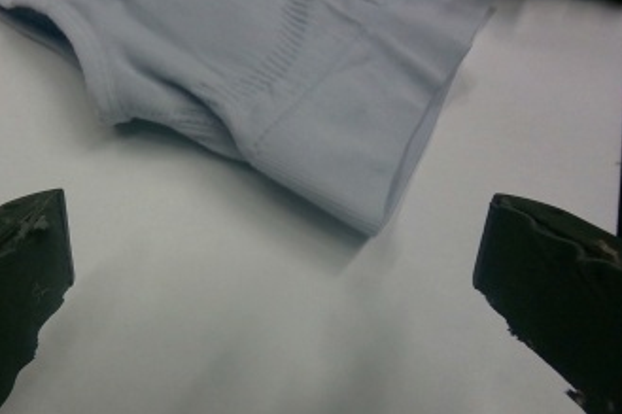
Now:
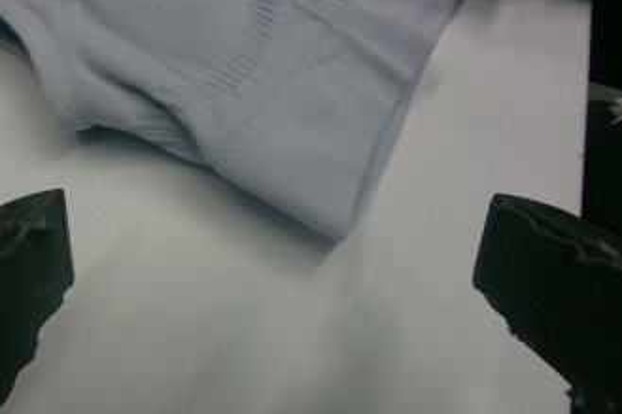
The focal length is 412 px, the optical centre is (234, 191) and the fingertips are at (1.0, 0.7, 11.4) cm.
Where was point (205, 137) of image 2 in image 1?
[241, 131]
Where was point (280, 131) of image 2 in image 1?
[314, 128]
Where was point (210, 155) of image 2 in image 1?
[247, 149]
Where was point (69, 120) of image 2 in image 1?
[109, 112]
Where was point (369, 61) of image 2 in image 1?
[401, 64]
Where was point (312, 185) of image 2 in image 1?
[345, 180]
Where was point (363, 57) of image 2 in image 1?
[396, 61]
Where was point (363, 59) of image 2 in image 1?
[396, 62]
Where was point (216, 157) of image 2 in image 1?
[252, 151]
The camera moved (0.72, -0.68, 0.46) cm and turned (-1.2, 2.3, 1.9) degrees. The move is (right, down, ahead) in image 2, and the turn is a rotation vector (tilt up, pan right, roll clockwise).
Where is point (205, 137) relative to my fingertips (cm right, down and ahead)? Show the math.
In image 1: (241, 131)
Lens distortion: small
With the camera's turn undone = (241, 131) rotated by (1.2, -2.3, -1.9) degrees = (222, 122)
Shift in x = 222 − 205 = 17 px
Pixels from centre = 222 − 234 = -12 px
Depth = (focal length × move right − pixels from centre × move ahead) / shift = (412 × 0.72 − (-12) × 0.46) / 17 = (296.64 − (-5.52)) / 17 = 302.16 / 17 = 17.8 cm
Right of the camera = (x − centre x) × depth / focal length = (205 − 234) × 17.8 / 412 = -1.3 cm
Down from the camera = (y − centre y) × depth / focal length = (137 − 191) × 17.8 / 412 = -2.3 cm
Offset = (right, down, depth) − fingertips = (-1.3, -2.3, 17.8) − (1.0, 0.7, 11.4) = (-2.3, -3.0, 6.4) cm
Is that point where the fingertips would close? no
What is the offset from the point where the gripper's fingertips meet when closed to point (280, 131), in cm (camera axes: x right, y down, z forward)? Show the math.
In image 1: (314, 128)
Lens distortion: small
With the camera's turn undone = (314, 128) rotated by (1.2, -2.3, -1.9) degrees = (295, 117)
Shift in x = 295 − 280 = 15 px
Pixels from centre = 295 − 234 = 61 px
Depth = (focal length × move right − pixels from centre × move ahead) / shift = (412 × 0.72 − 61 × 0.46) / 15 = (296.64 − 28.06) / 15 = 268.58 / 15 = 17.9 cm
Right of the camera = (x − centre x) × depth / focal length = (280 − 234) × 17.9 / 412 = 2.0 cm
Down from the camera = (y − centre y) × depth / focal length = (131 − 191) × 17.9 / 412 = -2.6 cm
Offset = (right, down, depth) − fingertips = (2.0, -2.6, 17.9) − (1.0, 0.7, 11.4) = (1.0, -3.3, 6.5) cm
Is that point where the fingertips would close? no
